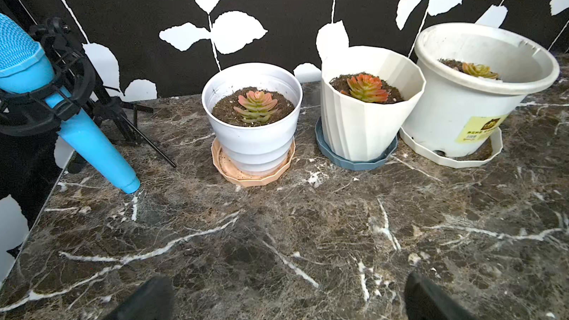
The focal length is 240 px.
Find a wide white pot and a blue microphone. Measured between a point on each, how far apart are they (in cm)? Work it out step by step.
Wide white pot: pixel (256, 147), depth ≈ 29.6 cm
Blue microphone: pixel (6, 57), depth ≈ 19.5 cm
Difference across the image ≈ 20.4 cm
Depth difference = 29.6 − 19.5 = 10.1 cm
Total distance = √(difference across the image² + depth difference²) = √(20.4² + 10.1²) = 22.8 cm
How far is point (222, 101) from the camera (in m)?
0.345
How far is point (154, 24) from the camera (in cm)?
43.1
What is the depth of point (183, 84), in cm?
52.1
